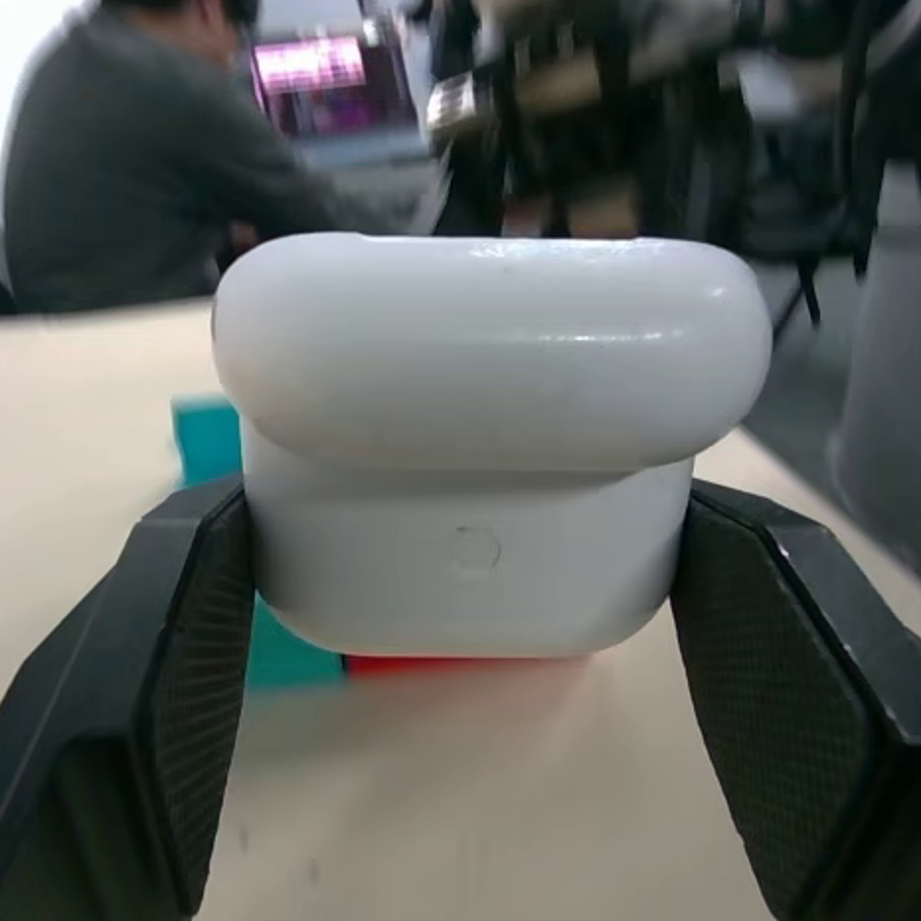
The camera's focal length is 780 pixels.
Which is nearest the camera out of the seated person and the case? The case, by the look of it.
Jaw opening for the case in mm? A rough figure will do. Close to 49 mm.
